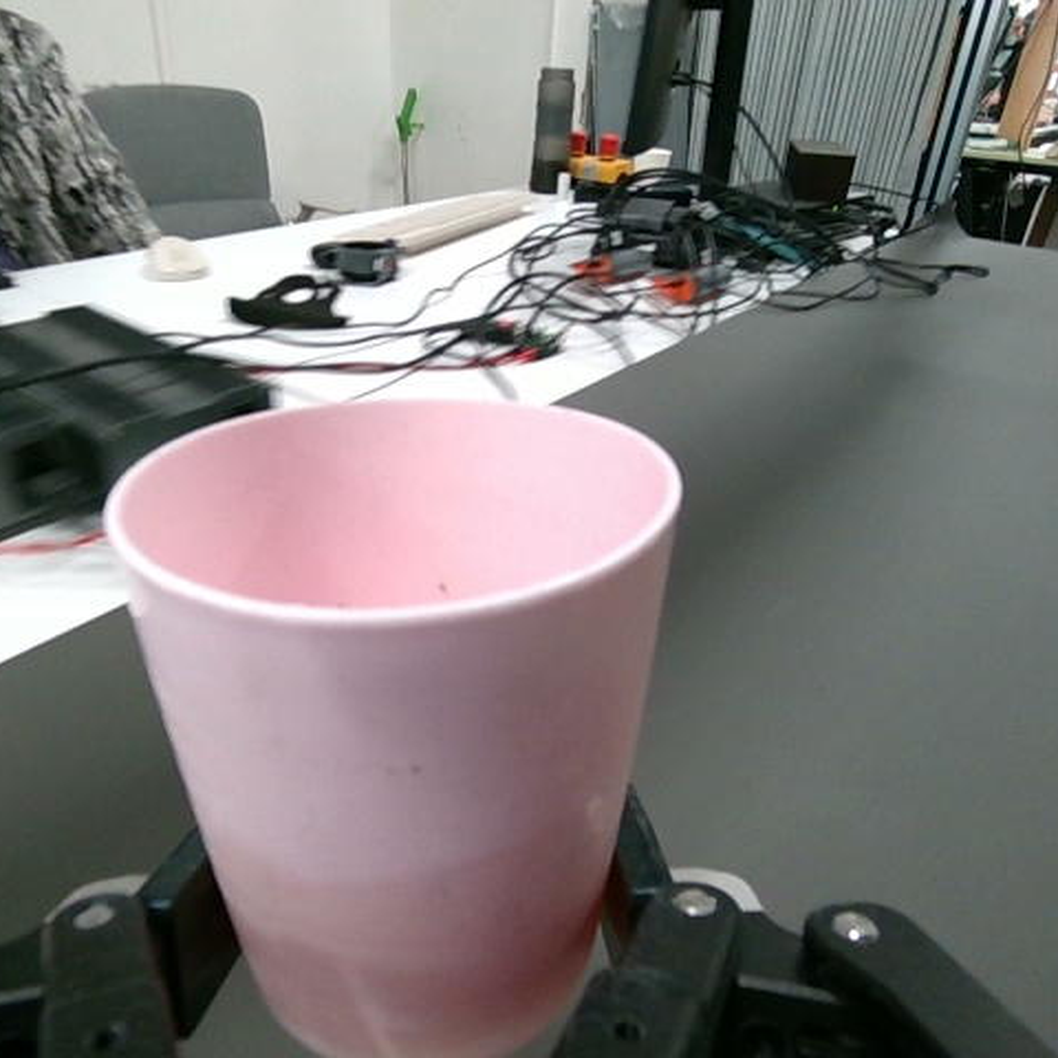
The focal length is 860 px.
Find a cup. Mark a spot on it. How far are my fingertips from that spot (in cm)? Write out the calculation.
Where the fingertips would meet: pixel (431, 861), depth: about 16.4 cm
Cup: pixel (461, 750), depth: about 9.0 cm
Forward = object depth - fingertip depth = 9.0 - 16.4 = -7.4 cm
Right of the fingertips: about 0.8 cm
Down from the fingertips: about -4.0 cm
Distance = sqrt(forward^2 + right^2 + down^2) = sqrt((-7.4)^2 + 0.8^2 + (-4.0)^2) = 8.4 cm
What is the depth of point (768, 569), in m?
0.481
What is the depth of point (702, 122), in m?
1.161
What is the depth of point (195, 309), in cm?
86.7
